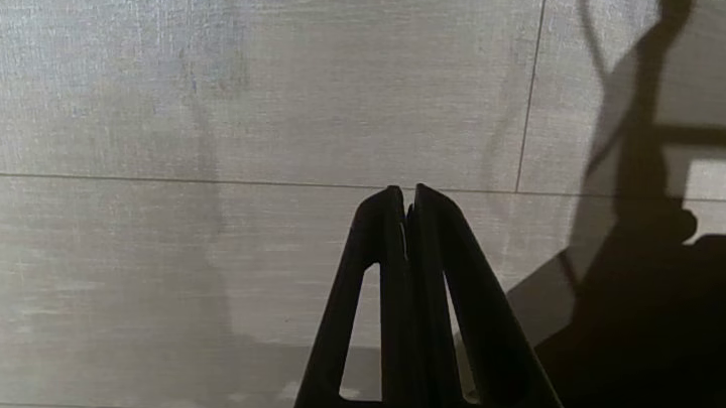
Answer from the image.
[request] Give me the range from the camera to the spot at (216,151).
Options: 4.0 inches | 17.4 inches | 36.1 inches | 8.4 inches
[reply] 17.4 inches
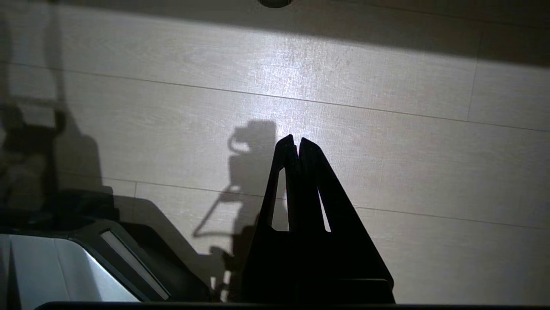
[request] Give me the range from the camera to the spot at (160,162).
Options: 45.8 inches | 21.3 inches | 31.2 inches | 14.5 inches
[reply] 21.3 inches
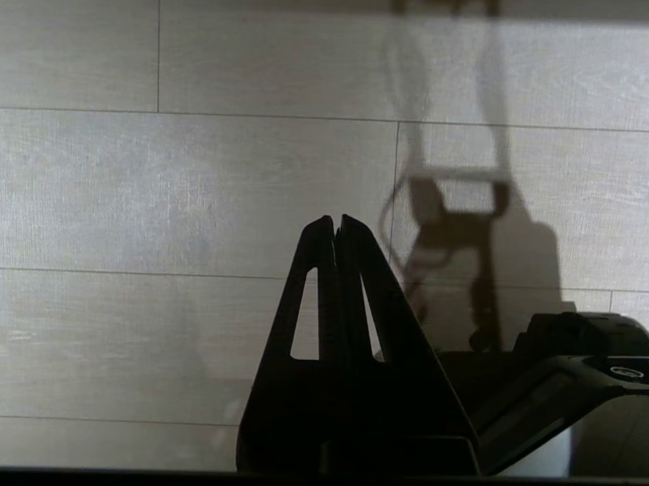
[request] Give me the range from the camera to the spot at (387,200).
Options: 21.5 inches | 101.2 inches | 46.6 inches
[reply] 21.5 inches
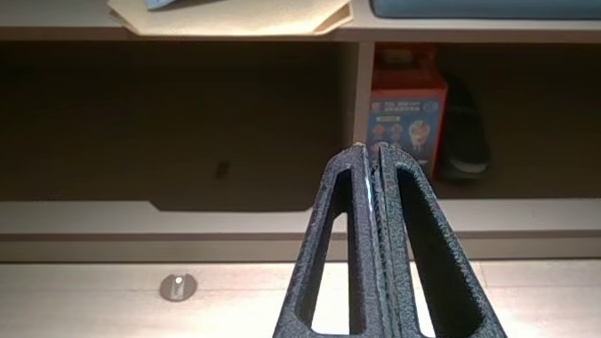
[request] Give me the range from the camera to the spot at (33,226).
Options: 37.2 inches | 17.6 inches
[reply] 37.2 inches
